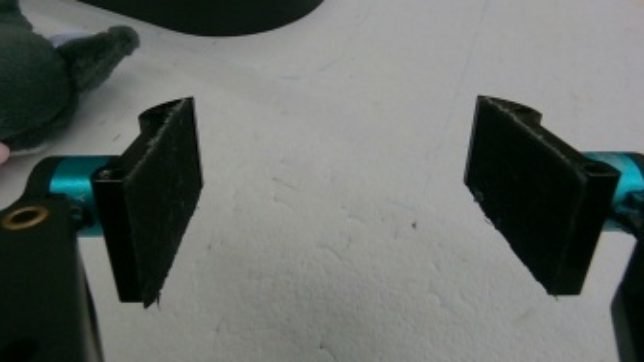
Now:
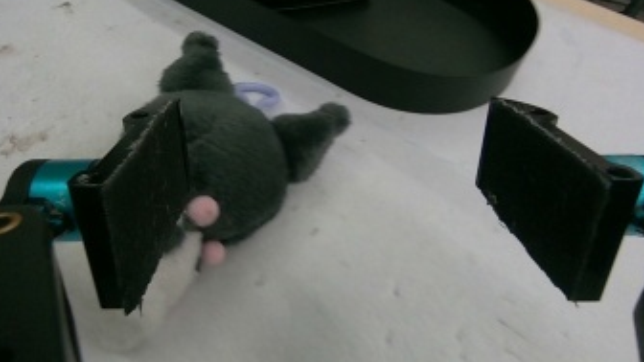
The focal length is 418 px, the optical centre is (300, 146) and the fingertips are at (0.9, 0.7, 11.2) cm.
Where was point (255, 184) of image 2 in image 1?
[20, 86]
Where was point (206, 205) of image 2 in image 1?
out of view
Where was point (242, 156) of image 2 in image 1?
[3, 63]
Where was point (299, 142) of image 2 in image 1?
[79, 56]
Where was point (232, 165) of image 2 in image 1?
out of view
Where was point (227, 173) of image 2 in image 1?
out of view
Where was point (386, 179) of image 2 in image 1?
[190, 89]
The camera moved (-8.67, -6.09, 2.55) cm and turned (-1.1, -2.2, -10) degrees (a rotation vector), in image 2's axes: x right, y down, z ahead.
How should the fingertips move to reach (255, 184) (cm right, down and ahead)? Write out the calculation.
Same point in image 1: (20, 86)
Lens distortion: small
Corrected for the turn = (20, 86) rotated by (1.1, 2.2, 10) degrees = (56, 34)
Disparity in x = 56 - 255 = -199 px
Pixels from centre = 56 - 300 = -244 px
Depth = (focal length * move right - pixels from centre * move ahead) / disparity = (418 * (-8.67) - (-244) * 2.55) / (-199) = (-3624.06 - (-622.2)) / (-199) = -3001.86 / (-199) = 15.1 cm
Right of the camera = (x - centre x) * depth / focal length = (255 - 300) * 15.1 / 418 = -1.6 cm
Down from the camera = (y - centre y) * depth / focal length = (184 - 146) * 15.1 / 418 = 1.4 cm
From the fingertips = (right, down, depth) - fingertips = (-1.6, 1.4, 15.1) - (0.9, 0.7, 11.2) = (-2.5, 0.7, 3.9) cm
Between the fingers? no
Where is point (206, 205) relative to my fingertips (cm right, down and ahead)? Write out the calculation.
Same point in image 1: out of view, so can't triangulate
Estimated depth ≈ 13.8 cm
Right of the camera = (x - centre x) * depth / focal length = (206 - 300) * 13.8 / 418 = -3.1 cm
Down from the camera = (y - centre y) * depth / focal length = (205 - 146) * 13.8 / 418 = 1.9 cm
From the fingertips = (right, down, depth) - fingertips = (-3.1, 1.9, 13.8) - (0.9, 0.7, 11.2) = (-4.0, 1.2, 2.6) cm
Between the fingers? no
